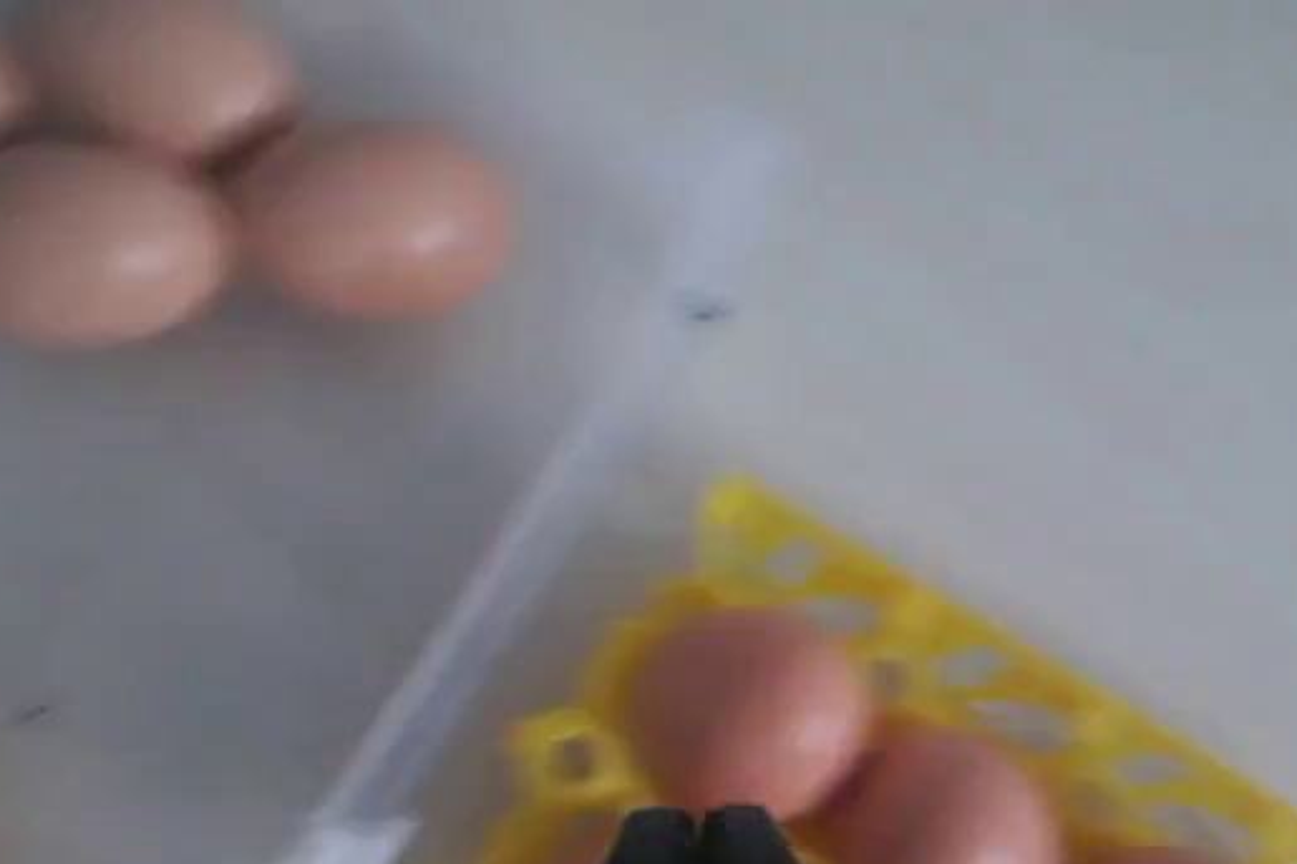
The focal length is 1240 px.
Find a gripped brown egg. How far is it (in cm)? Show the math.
Position in the image: (76, 245)
Opposite edges: (81, 144), (81, 346)
Span in the image = 346 - 144 = 202 px
Actual span ≈ 4.0 cm
Distance from the camera = focal length · actual span / span in the image = 1240 · 4.0 / 202 = 24.6 cm
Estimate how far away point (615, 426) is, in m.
0.304
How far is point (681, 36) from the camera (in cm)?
33.3
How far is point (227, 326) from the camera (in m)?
0.289
